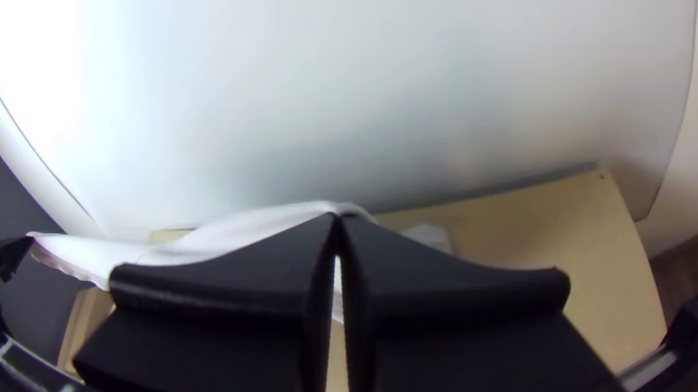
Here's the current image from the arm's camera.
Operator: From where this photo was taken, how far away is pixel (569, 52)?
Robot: roughly 38.7 cm
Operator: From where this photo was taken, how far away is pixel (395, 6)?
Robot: roughly 37.8 cm
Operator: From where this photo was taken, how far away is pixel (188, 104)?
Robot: roughly 53.9 cm
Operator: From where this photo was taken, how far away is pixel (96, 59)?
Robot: roughly 47.1 cm
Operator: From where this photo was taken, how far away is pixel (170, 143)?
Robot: roughly 62.0 cm
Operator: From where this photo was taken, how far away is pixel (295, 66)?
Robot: roughly 46.6 cm
